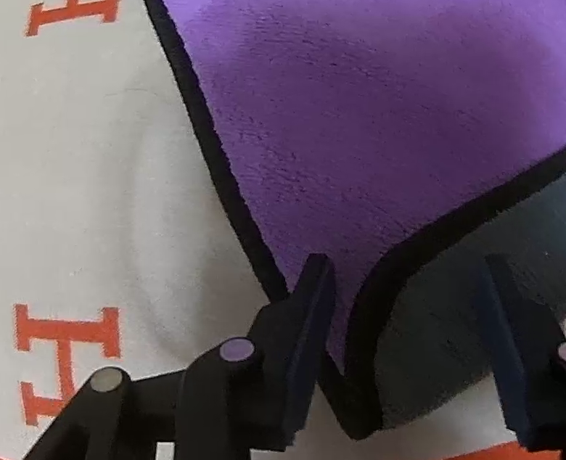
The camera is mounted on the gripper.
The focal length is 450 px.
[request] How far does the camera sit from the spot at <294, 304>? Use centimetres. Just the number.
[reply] 10.1
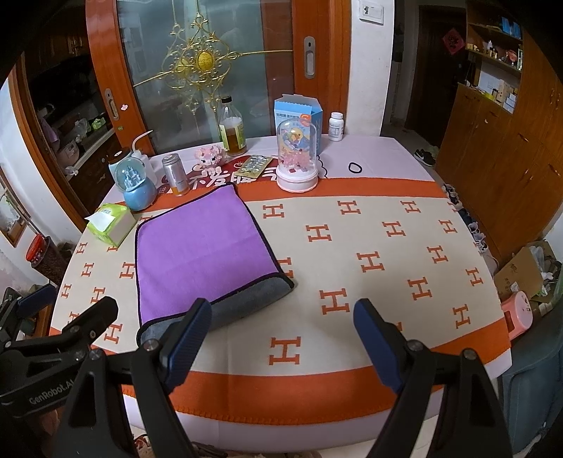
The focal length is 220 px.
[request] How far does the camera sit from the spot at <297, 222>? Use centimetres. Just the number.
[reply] 45.6
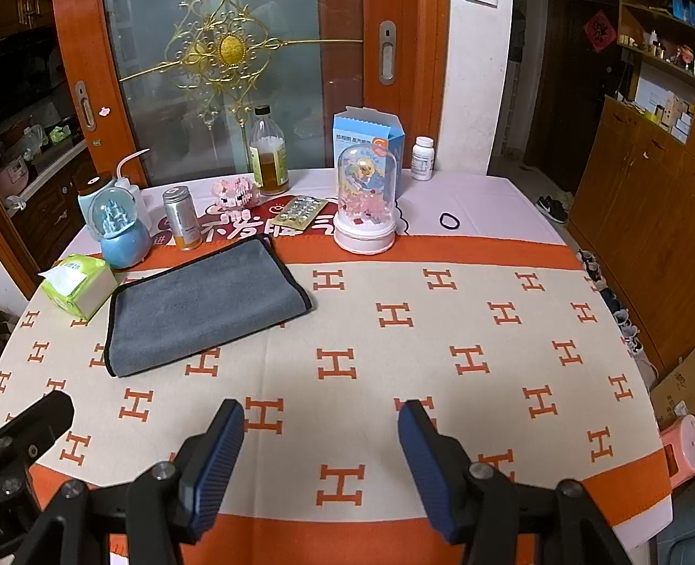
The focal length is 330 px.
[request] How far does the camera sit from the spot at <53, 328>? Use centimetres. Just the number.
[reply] 41.2
